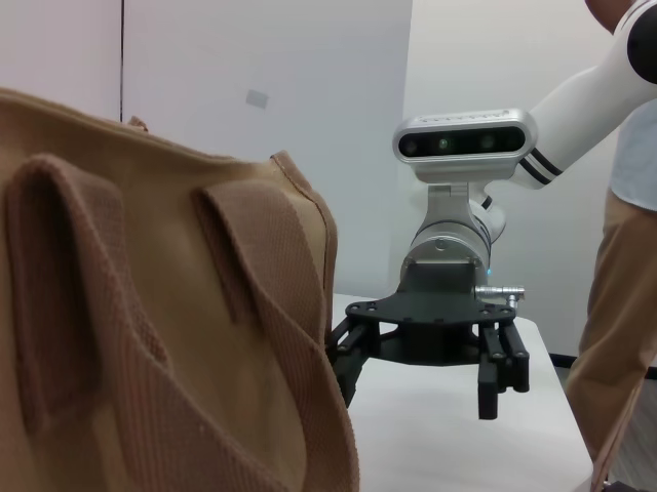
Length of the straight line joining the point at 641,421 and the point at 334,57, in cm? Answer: 148.5
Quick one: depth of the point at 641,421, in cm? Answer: 178.6
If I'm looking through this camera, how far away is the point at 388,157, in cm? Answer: 86.9
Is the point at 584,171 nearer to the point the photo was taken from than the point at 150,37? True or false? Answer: false
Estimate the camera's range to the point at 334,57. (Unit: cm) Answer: 86.1
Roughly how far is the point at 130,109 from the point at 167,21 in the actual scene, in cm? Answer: 14.0
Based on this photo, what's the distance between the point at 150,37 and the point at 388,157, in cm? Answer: 38.9
